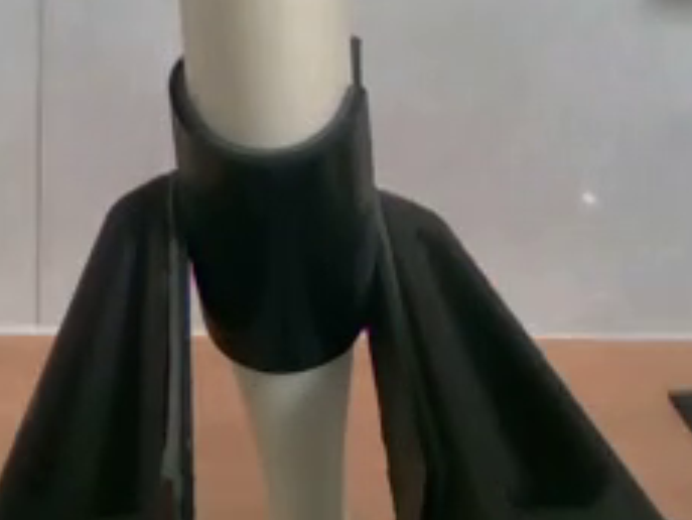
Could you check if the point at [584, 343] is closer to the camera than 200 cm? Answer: Yes
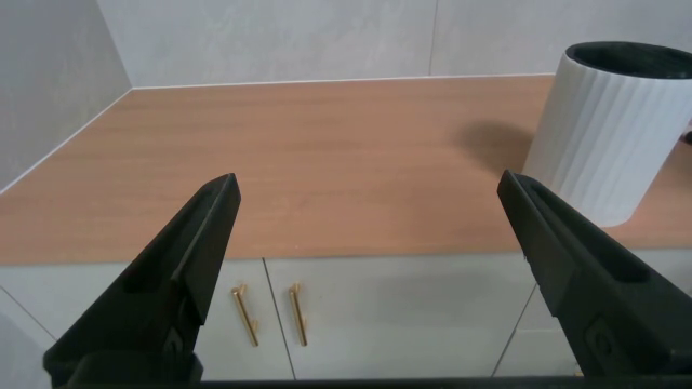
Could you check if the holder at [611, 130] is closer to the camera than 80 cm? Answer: Yes
